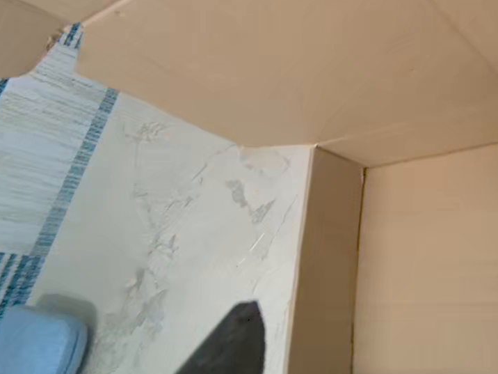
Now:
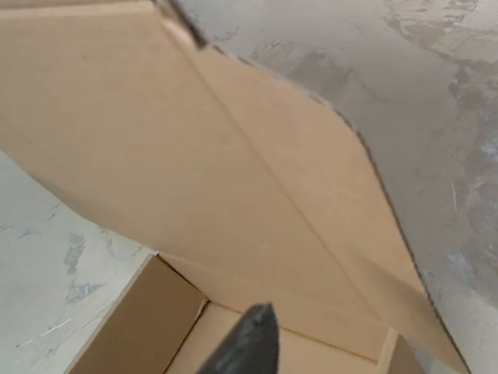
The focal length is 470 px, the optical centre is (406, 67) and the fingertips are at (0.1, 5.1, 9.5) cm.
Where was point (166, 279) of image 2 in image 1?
[331, 162]
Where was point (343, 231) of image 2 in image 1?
[492, 4]
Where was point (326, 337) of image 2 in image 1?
[472, 141]
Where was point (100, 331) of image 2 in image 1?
[308, 210]
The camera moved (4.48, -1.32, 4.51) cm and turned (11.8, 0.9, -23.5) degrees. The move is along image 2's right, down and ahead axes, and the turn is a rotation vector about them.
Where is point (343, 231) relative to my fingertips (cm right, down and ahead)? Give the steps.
Same point in image 1: (492, 4)
Lens distortion: small
Without the rotation = (492, 4) rotated by (-11.8, -0.9, 23.5) degrees = (483, 137)
Shift in x = 483 - 343 = 140 px
Pixels from centre = 483 - 406 = 77 px
Depth = (focal length * move right - pixels from centre * move ahead) / shift = (470 * 4.48 - 77 * 4.51) / 140 = (2105.6 - 347.27) / 140 = 1758.33 / 140 = 12.6 cm
Right of the camera: about -1.7 cm
Down from the camera: about 4.1 cm
From the fingertips = (right, down, depth) - fingertips = (-1.7, 4.1, 12.6) - (0.1, 5.1, 9.5) = (-1.8, -1.0, 3.1) cm
Between the fingers? no
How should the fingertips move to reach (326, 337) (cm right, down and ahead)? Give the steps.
Same point in image 1: (472, 141)
Lens distortion: small
Without the rotation = (472, 141) rotated by (-11.8, -0.9, 23.5) degrees = (411, 263)
Shift in x = 411 - 326 = 85 px
Pixels from centre = 411 - 406 = 5 px
Depth = (focal length * move right - pixels from centre * move ahead) / shift = (470 * 4.48 - 5 * 4.51) / 85 = (2105.6 - 22.55) / 85 = 2083.05 / 85 = 24.5 cm
Right of the camera: about -4.2 cm
Down from the camera: about 13.1 cm
From the fingertips = (right, down, depth) - fingertips = (-4.2, 13.1, 24.5) - (0.1, 5.1, 9.5) = (-4.3, 8.0, 15.0) cm
Between the fingers? no
